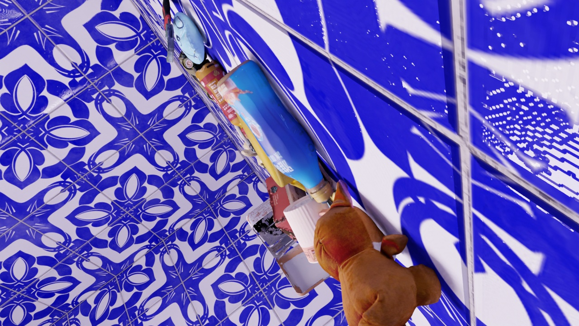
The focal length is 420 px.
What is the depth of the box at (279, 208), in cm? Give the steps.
Edges: (270, 177), (295, 238)
True size ≈ 15.5 cm
Size in the image = √((295 − 270)² + (238 − 177)²) = 66 px
Distance = focal length × true size / size in the image = 420 × 15.5 / 66 = 98.6 cm
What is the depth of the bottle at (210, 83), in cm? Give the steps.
Edges: (197, 70), (241, 128)
True size ≈ 15.9 cm
Size in the image = √((241 − 197)² + (128 − 70)²) = 73 px
Distance = focal length × true size / size in the image = 420 × 15.9 / 73 = 91.5 cm
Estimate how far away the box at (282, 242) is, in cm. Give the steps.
Edges: (254, 209), (315, 287)
True size ≈ 26.9 cm
Size in the image = √((315 − 254)² + (287 − 209)²) = 99 px
Distance = focal length × true size / size in the image = 420 × 26.9 / 99 = 114.1 cm
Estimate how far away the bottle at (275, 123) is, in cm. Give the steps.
Edges: (232, 69), (329, 203)
True size ≈ 23.0 cm
Size in the image = √((329 − 232)² + (203 − 69)²) = 165 px
Distance = focal length × true size / size in the image = 420 × 23.0 / 165 = 58.5 cm
